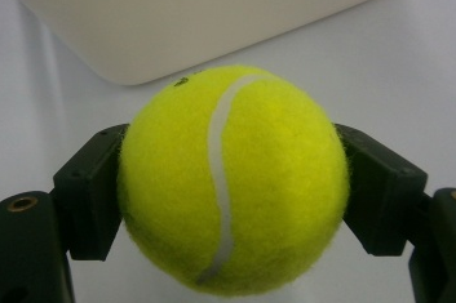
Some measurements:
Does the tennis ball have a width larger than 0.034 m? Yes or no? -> yes
